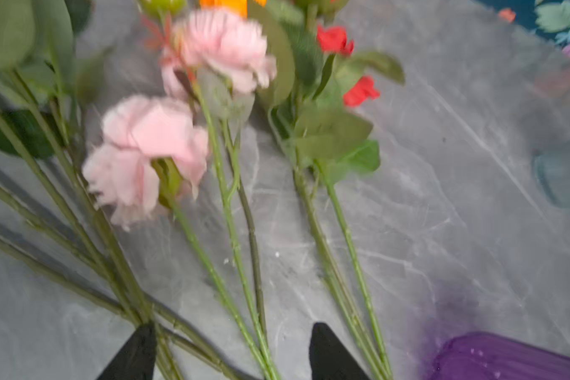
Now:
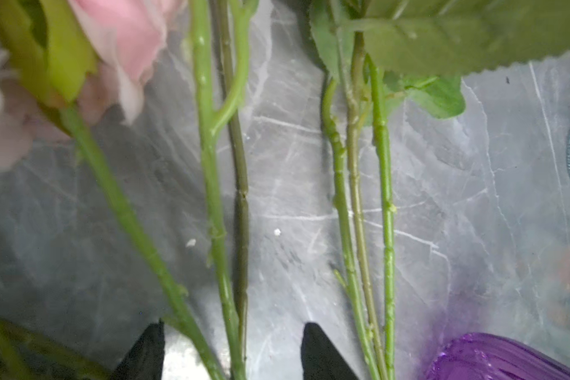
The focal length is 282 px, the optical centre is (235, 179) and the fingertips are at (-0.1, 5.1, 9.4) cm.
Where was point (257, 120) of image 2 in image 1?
[255, 191]
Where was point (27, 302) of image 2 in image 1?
[151, 288]
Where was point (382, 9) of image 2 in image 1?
[298, 133]
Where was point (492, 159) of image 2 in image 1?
[448, 196]
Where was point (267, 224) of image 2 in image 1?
[270, 250]
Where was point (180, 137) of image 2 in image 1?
[215, 205]
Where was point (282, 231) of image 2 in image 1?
[280, 254]
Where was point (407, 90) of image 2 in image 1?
[339, 162]
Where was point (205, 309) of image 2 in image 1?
[238, 301]
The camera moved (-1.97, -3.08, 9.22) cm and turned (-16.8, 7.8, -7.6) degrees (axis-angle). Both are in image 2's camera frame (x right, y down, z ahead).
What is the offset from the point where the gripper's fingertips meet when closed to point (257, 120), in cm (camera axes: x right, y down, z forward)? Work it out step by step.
Same point in image 1: (255, 191)
Lens distortion: small
Corrected for the turn = (255, 191) rotated by (16.8, -7.8, 7.6) degrees = (220, 107)
Shift in x = 220 - 257 = -37 px
Pixels from centre = 220 - 235 = -15 px
Depth = (focal length * move right - pixels from centre * move ahead) / shift = (282 * (-1.97) - (-15) * 9.22) / (-37) = (-555.54 - (-138.3)) / (-37) = -417.24 / (-37) = 11.3 cm
Right of the camera: about 0.9 cm
Down from the camera: about -2.2 cm
Offset = (right, down, depth) - fingertips = (0.9, -2.2, 11.3) - (-0.1, 5.1, 9.4) = (1.0, -7.3, 1.9) cm
Between the fingers? no
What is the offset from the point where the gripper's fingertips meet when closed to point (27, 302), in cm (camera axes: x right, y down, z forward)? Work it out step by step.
Same point in image 1: (151, 288)
Lens distortion: small
Corrected for the turn = (151, 288) rotated by (16.8, -7.8, 7.6) degrees = (105, 190)
Shift in y = 190 - 302 = -112 px
Pixels from centre = 190 - 179 = 11 px
Depth = (focal length * move down - pixels from centre * move ahead) / shift = (282 * (-3.08) - 11 * 9.22) / (-112) = (-868.56 - 101.42) / (-112) = -969.98 / (-112) = 8.7 cm
Right of the camera: about -6.4 cm
Down from the camera: about 3.5 cm
Offset = (right, down, depth) - fingertips = (-6.4, 3.5, 8.7) - (-0.1, 5.1, 9.4) = (-6.3, -1.6, -0.7) cm
Between the fingers? no
